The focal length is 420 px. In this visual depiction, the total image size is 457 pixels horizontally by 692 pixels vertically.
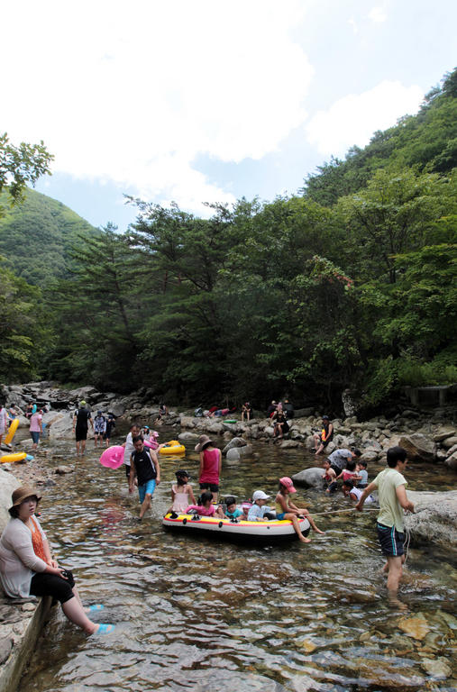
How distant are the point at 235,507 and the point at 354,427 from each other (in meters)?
9.39

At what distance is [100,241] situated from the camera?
118 ft

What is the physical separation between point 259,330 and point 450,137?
2728 cm

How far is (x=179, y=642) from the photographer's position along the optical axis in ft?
12.4

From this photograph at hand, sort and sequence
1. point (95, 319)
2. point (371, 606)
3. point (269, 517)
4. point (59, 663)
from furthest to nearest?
point (95, 319), point (269, 517), point (371, 606), point (59, 663)

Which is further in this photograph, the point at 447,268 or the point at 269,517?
the point at 447,268

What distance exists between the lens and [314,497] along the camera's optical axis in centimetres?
904

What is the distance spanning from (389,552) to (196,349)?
77.4ft

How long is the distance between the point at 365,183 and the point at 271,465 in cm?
2652

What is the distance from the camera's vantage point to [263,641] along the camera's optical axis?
3.81 m

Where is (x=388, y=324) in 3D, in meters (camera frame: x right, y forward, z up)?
(5.50, 14.49, 0.73)

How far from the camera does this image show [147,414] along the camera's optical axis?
28922mm

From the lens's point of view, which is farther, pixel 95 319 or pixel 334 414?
pixel 95 319

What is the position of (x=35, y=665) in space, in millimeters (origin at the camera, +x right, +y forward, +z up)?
(-1558, 3414, -2581)

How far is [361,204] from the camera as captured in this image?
1590 cm

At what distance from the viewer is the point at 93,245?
35812mm

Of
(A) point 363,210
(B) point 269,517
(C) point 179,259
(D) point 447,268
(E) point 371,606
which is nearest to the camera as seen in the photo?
(E) point 371,606

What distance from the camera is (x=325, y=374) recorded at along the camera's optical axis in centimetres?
1834

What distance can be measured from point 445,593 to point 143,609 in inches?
131

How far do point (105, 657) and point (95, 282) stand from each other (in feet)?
107

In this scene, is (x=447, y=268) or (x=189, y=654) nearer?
(x=189, y=654)

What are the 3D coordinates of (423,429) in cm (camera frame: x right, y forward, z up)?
(652, 1416, -279)

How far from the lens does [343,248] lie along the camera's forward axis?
18.3 m
